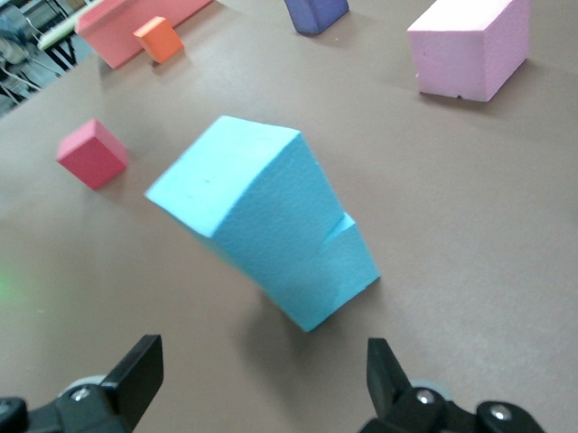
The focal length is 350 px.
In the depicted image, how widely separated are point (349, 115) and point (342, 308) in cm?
20.2

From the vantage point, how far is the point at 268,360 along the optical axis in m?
0.220

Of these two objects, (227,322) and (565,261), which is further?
(227,322)

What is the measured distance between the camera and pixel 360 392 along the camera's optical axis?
7.32 inches

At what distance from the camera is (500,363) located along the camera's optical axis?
0.168 m

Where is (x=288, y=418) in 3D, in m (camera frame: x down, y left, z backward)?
(0.112, 0.002, -0.193)

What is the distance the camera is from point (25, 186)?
61.3cm

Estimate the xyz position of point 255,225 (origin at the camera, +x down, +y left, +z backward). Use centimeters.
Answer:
(0.3, 1.5, -15.0)

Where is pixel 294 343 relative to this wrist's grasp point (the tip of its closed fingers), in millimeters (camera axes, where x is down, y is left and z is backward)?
(19, -13, -56)

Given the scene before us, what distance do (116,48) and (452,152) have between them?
844 mm

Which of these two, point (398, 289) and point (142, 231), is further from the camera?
point (142, 231)

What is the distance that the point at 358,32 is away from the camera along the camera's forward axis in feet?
1.444

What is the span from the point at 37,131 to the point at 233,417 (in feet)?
2.886

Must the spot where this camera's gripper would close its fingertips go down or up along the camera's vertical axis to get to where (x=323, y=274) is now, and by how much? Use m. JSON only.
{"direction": "up", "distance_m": 0.029}

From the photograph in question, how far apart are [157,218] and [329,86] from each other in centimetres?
23.8

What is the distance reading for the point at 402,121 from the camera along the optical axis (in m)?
0.305

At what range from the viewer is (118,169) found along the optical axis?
0.481 metres

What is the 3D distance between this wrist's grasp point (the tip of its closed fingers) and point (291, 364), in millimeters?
58

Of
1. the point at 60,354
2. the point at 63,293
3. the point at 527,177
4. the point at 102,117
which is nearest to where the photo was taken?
the point at 527,177

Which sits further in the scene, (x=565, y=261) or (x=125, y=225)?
(x=125, y=225)

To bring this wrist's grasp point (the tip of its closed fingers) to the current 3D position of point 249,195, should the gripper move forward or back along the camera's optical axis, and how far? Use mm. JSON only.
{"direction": "back", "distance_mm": 23}

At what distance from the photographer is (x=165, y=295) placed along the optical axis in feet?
0.971

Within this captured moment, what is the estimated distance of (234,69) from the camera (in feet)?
1.752

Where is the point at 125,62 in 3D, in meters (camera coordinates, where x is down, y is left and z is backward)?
(-0.376, 0.400, -0.839)

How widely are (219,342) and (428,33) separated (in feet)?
0.923

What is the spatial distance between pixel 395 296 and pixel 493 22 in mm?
202

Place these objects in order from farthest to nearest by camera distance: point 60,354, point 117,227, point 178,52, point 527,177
point 178,52
point 117,227
point 60,354
point 527,177
